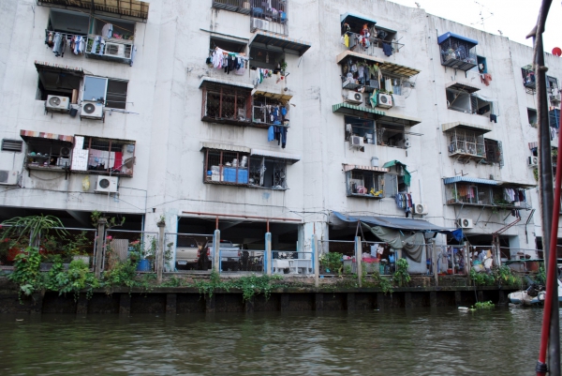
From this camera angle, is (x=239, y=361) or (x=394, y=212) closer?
(x=239, y=361)

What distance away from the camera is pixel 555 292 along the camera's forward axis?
3.35 m

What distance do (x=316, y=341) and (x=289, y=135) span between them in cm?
1441

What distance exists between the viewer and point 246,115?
22.6m

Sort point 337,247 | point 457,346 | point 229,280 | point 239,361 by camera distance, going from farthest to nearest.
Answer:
point 337,247
point 229,280
point 457,346
point 239,361

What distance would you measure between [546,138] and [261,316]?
1324 cm

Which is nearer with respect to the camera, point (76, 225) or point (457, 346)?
point (457, 346)

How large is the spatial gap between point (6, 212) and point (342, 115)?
16990mm

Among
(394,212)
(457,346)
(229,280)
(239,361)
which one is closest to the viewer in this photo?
(239,361)

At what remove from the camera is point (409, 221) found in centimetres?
2359

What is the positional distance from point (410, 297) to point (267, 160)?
30.4ft

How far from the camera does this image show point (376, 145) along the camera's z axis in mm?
25203

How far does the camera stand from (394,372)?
292 inches

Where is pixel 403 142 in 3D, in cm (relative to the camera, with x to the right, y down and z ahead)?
(715, -269, 2644)

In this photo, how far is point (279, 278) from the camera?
56.5ft

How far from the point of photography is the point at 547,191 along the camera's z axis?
11.1 ft

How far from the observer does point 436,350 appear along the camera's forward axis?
9.53 metres

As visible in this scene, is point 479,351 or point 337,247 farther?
point 337,247

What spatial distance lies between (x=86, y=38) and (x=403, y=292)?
17.8 meters

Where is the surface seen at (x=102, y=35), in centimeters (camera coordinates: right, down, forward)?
(-840, -719, 2127)

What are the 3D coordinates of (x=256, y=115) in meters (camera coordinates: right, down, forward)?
(-1.25, -3.63, 22.75)

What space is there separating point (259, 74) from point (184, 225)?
8792 millimetres

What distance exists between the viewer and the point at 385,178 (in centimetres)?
2514
